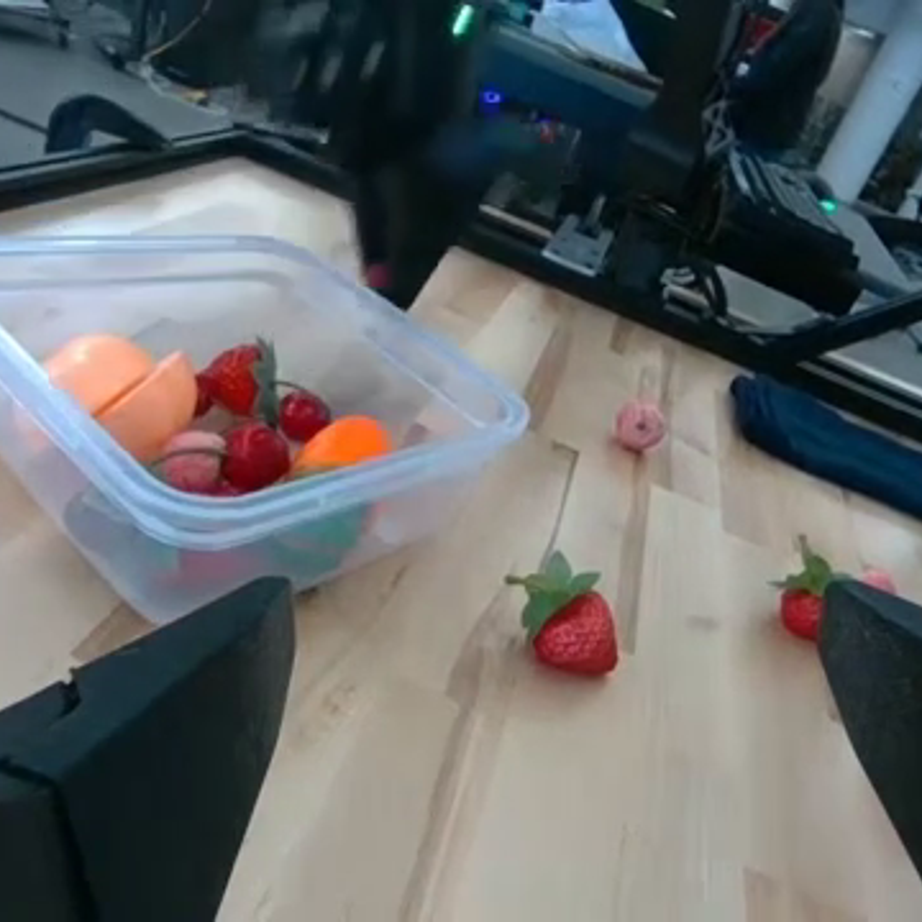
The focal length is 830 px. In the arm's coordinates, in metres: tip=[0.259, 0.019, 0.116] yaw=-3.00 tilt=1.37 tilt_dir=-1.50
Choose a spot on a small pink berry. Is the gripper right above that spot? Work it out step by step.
Small pink berry: at (641, 423)
Spot straight below the gripper: below the picture
Gap right in the picture ≈ 0.135 m
Gap up in the picture ≈ 0.357 m
Picture right, in the arm's axes = (cos(yaw), sin(yaw)) = (cos(-3.00), sin(-3.00)) = (-0.990, -0.141)
Picture up, in the arm's axes = (-sin(yaw), cos(yaw)) = (0.141, -0.990)
Move = gap right * picture right + gap up * picture up = 0.135 * (-0.990, -0.141) + 0.357 * (0.141, -0.990) = (-0.083, -0.372) m
Target = tip + move = (0.259, 0.019) + (-0.083, -0.372) = (0.176, -0.353) m
Distance to move = sqrt((-0.083)^2 + (-0.372)^2) = 0.381 m
Lined up (within 0.02 m)? 0.381 >= 0.02, so no
